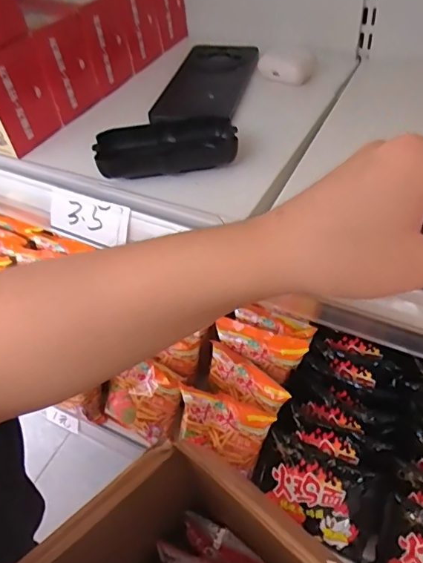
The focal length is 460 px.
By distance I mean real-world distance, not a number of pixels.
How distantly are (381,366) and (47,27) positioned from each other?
1.934 ft

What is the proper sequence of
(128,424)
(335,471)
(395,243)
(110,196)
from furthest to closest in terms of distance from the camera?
1. (128,424)
2. (335,471)
3. (110,196)
4. (395,243)

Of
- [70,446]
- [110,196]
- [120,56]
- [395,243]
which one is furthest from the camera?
[70,446]

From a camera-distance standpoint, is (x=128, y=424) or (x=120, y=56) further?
(x=128, y=424)

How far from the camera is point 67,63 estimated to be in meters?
0.41

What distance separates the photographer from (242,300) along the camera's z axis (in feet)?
0.84

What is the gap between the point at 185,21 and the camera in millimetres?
539

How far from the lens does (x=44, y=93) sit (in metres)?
0.40

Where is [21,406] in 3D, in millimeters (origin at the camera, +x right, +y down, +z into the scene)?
(-128, 84, 314)

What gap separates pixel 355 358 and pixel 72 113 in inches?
20.17

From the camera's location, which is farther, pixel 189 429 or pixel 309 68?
pixel 189 429

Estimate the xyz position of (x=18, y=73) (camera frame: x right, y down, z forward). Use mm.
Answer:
(-160, -173, 374)

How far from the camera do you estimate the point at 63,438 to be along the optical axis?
0.88 m

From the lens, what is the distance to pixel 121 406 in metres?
0.72

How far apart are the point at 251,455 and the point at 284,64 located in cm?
49.3

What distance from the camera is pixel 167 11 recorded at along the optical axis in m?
0.50

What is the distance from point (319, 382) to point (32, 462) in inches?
21.71

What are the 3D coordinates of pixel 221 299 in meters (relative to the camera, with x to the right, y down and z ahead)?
(0.006, 0.010, 0.253)

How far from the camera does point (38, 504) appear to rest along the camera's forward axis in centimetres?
62.0

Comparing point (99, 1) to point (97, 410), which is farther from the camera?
point (97, 410)

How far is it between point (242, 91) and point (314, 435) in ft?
1.49

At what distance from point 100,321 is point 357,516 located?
1.629ft

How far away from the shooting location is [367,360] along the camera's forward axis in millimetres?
679
